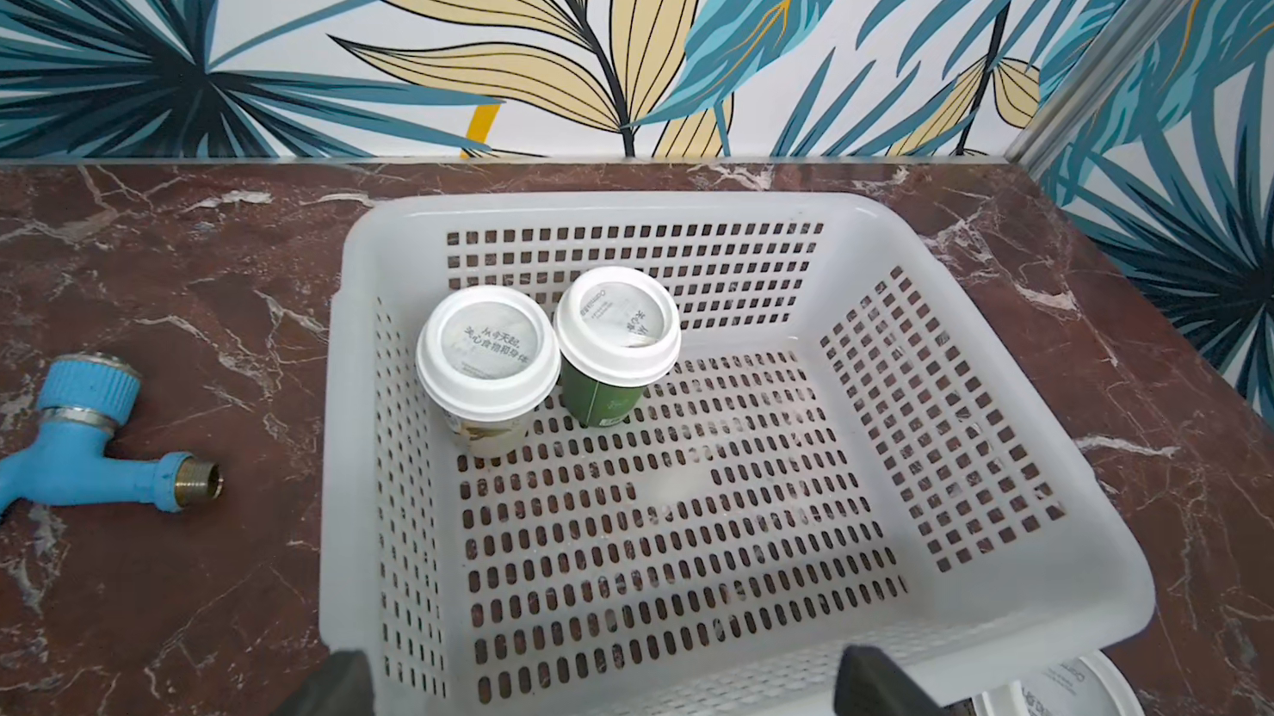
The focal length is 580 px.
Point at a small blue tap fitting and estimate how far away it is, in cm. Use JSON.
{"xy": [71, 446], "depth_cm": 28.2}
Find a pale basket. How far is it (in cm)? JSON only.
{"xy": [348, 368], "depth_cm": 24.5}
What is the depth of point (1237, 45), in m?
0.56
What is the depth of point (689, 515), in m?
0.34
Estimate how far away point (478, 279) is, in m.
0.34
